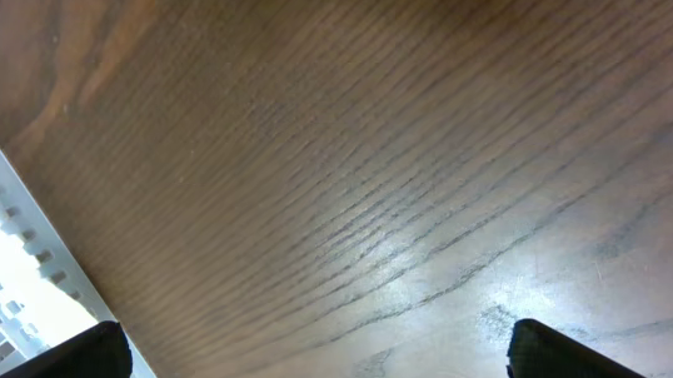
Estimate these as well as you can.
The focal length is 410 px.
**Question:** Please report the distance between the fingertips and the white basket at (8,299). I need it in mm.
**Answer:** 181 mm

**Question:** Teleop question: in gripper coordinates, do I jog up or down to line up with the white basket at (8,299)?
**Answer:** down

